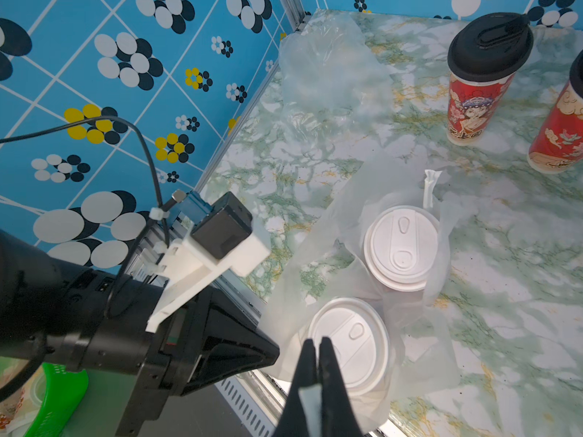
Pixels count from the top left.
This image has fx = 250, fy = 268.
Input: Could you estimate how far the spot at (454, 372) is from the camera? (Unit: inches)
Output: Its depth is about 13.4 inches.
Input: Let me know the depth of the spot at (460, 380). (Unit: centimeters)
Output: Maybe 33.6 centimeters.
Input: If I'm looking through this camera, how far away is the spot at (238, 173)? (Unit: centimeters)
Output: Roughly 62.9 centimeters from the viewpoint.
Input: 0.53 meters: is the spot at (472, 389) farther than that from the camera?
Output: nope
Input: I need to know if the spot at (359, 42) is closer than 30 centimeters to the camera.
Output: nope
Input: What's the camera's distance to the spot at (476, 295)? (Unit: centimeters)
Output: It's about 35.5 centimeters away.
